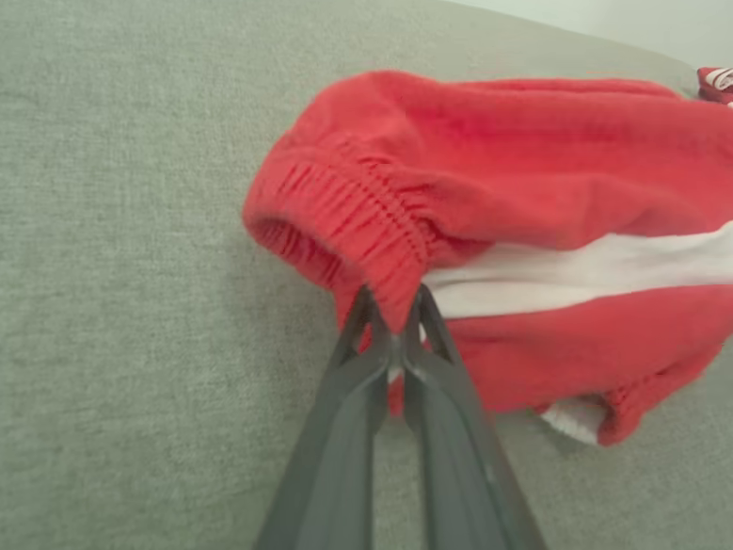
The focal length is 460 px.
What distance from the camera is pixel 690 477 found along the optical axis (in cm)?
16.0

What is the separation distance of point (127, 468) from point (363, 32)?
268 mm

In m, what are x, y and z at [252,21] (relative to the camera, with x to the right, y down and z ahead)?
(-0.062, -0.138, 0.246)

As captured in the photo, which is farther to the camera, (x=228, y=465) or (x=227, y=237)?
(x=227, y=237)

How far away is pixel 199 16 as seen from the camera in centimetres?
23.2

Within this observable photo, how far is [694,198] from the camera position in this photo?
17.7cm

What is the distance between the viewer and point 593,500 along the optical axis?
0.466 feet

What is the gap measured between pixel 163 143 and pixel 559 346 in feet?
0.497

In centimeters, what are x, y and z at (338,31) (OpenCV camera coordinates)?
(-1.7, -14.5, 27.0)

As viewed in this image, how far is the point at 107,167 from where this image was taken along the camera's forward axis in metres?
0.151

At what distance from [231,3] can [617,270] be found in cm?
24.6

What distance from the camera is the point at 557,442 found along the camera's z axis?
0.149m

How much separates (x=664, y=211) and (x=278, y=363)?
142 mm

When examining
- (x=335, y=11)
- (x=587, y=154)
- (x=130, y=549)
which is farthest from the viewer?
(x=335, y=11)

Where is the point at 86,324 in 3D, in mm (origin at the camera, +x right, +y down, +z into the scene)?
(-75, 13, 121)

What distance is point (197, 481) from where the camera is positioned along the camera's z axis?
0.361 feet

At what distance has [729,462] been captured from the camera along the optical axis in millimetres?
169

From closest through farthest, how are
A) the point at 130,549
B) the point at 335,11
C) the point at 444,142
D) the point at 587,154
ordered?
the point at 130,549
the point at 444,142
the point at 587,154
the point at 335,11

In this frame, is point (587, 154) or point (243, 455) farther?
point (587, 154)

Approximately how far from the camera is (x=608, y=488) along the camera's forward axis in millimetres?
146

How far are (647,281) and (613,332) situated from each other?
30 mm

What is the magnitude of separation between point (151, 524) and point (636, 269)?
16.3cm
